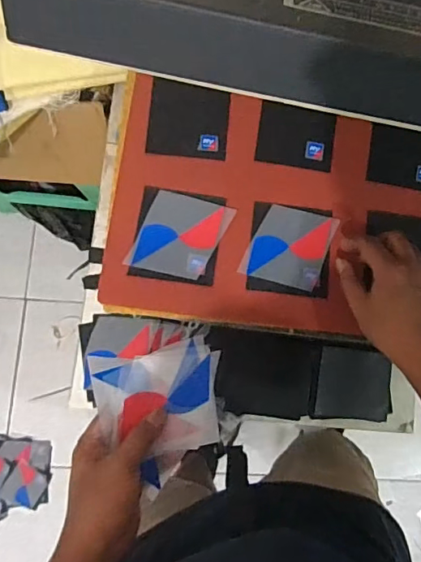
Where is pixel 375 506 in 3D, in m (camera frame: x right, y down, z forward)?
(0.192, 0.252, 0.546)

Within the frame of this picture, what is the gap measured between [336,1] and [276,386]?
0.517 meters

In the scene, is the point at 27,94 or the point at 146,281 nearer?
the point at 146,281

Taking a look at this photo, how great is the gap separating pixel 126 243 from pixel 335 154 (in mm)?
255

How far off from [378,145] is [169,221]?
257mm

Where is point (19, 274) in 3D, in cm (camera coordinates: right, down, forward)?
(-45.9, -2.6, 130.5)

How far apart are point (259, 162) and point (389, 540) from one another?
427 millimetres

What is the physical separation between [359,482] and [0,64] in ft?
2.359

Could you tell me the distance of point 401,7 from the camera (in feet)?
0.859

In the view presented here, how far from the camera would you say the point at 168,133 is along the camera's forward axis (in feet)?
1.804

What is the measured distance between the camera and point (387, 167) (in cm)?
54.1

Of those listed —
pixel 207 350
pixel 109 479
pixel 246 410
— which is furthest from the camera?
pixel 246 410

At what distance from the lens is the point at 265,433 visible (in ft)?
4.044

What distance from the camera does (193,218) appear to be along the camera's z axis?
1.774ft

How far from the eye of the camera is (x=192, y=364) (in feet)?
1.629

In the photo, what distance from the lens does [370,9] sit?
253 mm

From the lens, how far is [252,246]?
1.756 feet

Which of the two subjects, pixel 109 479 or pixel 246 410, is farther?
pixel 246 410

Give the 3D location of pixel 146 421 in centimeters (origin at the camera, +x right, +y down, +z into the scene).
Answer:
(-5.2, 12.6, 46.8)

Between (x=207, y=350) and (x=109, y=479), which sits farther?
(x=207, y=350)

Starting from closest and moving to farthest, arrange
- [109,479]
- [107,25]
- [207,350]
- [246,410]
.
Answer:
[107,25] → [109,479] → [207,350] → [246,410]

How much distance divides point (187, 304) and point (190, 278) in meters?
0.028

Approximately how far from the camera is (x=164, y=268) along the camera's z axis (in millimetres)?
535
